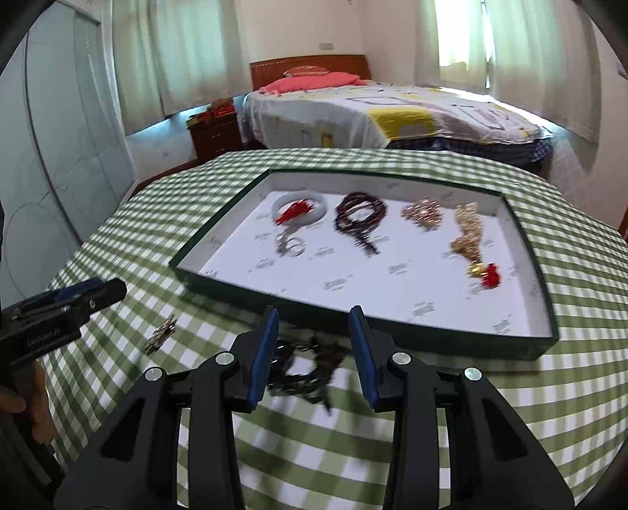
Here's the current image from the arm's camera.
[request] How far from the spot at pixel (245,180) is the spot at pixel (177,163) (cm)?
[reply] Approximately 232.1 cm.
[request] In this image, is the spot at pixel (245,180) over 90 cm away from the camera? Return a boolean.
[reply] False
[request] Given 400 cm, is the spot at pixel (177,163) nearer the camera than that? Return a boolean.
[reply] True
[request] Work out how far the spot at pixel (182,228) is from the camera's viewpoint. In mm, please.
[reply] Approximately 313 mm.
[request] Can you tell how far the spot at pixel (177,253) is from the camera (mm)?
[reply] It's about 208 mm away.
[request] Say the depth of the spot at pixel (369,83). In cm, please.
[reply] Roughly 200.0 cm.
